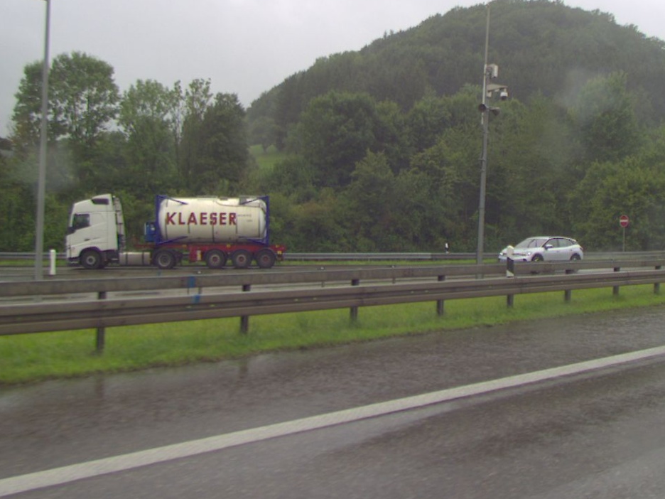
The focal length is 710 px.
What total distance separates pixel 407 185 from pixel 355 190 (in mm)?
5795

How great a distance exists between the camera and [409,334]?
10486 mm

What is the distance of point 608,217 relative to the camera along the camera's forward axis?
5460 cm

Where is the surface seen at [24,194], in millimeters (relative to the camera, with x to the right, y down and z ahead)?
(-30199, -5187, 69471)

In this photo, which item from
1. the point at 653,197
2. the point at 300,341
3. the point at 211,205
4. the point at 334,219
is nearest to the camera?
the point at 300,341

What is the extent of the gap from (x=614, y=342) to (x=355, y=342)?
3557mm

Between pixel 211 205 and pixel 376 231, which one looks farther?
pixel 376 231

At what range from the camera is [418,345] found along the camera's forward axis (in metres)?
9.78

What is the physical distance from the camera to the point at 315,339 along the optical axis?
945 cm

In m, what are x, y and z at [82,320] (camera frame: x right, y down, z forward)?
(-2.77, 0.75, 7.87)

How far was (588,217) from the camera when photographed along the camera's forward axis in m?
60.5

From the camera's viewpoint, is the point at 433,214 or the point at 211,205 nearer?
the point at 211,205

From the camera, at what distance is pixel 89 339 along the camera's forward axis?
1005 cm

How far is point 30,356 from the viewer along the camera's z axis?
7.62 metres

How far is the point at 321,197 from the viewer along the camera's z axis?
256 ft

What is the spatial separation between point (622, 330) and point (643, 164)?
170 feet

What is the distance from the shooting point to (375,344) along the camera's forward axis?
32.0 feet

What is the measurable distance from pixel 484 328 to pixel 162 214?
94.6 feet

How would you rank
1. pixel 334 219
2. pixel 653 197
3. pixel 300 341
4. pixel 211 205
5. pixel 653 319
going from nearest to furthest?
1. pixel 300 341
2. pixel 653 319
3. pixel 211 205
4. pixel 653 197
5. pixel 334 219

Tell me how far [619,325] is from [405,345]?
4252 millimetres

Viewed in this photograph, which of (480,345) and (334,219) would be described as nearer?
(480,345)

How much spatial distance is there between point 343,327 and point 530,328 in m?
3.08

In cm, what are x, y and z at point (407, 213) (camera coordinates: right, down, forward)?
(835, -383, 7826)
